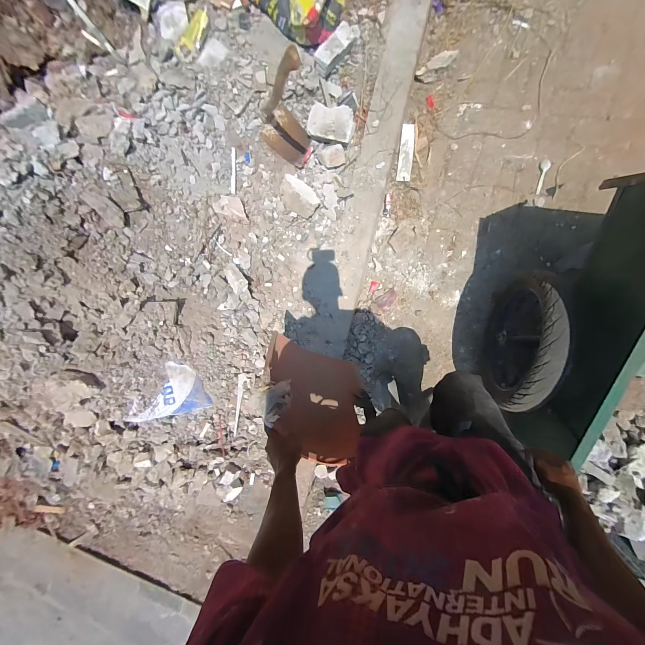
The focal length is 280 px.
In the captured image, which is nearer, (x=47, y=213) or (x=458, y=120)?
(x=47, y=213)

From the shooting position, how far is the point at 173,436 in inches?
55.05

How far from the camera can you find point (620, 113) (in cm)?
113.0

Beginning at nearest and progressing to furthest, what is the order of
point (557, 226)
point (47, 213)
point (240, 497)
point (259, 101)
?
point (47, 213) → point (557, 226) → point (259, 101) → point (240, 497)

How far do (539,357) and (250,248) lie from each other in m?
1.15

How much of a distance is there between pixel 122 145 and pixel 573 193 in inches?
73.97

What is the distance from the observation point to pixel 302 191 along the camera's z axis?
1.20m

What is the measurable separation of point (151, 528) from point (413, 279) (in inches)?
83.60

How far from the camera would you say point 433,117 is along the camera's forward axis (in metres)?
1.27

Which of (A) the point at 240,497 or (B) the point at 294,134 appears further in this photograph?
(A) the point at 240,497

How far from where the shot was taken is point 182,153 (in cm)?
126.1

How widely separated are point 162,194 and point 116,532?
2.12 meters

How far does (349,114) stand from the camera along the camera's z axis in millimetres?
1183

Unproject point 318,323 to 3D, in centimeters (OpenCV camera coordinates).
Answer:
(-2.0, 0.3, 129.0)

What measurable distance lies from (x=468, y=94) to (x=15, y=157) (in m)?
1.84

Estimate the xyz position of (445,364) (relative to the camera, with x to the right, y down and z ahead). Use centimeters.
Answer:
(56.0, 19.0, 126.8)

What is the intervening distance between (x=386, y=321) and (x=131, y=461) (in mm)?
1449

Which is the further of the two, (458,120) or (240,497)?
(240,497)

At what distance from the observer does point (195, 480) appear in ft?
4.88

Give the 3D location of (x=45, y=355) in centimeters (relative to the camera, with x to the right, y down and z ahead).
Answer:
(-106.2, 12.8, 106.8)

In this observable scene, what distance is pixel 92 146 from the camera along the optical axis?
1131 millimetres

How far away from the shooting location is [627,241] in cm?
68.4

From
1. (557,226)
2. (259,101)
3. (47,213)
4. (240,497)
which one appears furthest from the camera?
(240,497)
